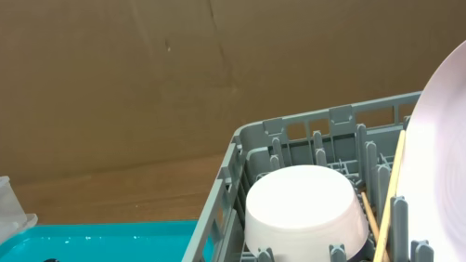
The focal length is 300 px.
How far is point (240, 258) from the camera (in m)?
0.335
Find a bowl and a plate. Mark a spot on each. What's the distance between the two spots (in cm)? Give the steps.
Bowl: pixel (307, 218), depth ~ 24.7 cm
Plate: pixel (460, 167), depth ~ 24.0 cm
Difference across the image ~ 12.8 cm
Depth difference = 24.7 - 24.0 = 0.7 cm
Total distance = sqrt(difference across the image**2 + depth difference**2) = sqrt(12.8**2 + 0.7**2) = 12.8 cm
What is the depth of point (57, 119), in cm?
73.5
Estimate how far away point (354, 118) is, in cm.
42.5
